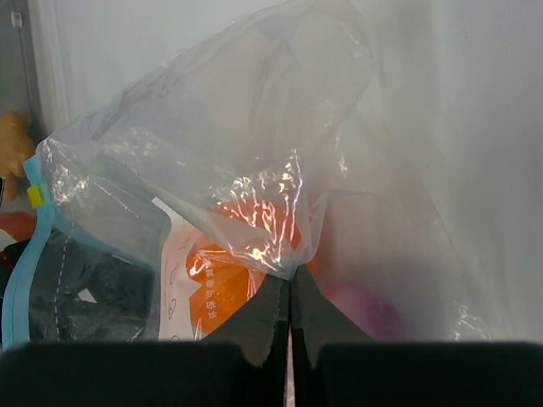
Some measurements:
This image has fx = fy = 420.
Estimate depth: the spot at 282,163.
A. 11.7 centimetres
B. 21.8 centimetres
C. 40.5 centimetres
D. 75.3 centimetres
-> B.
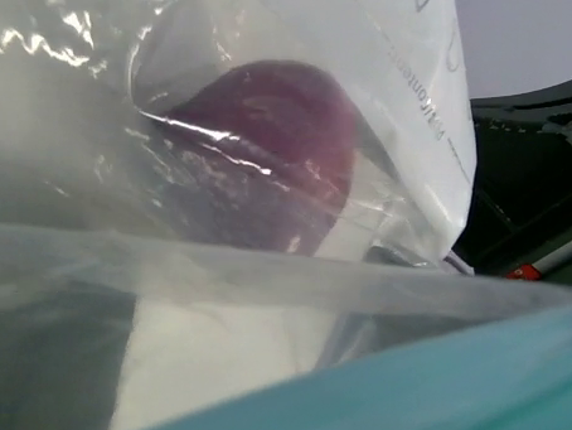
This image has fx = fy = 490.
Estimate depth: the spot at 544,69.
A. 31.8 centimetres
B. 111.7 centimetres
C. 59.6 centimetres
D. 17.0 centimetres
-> C.
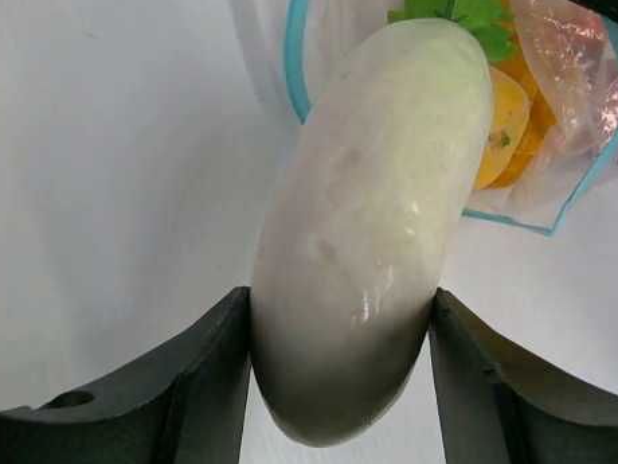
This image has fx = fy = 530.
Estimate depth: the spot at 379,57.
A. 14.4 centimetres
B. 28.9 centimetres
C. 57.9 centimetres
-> A.
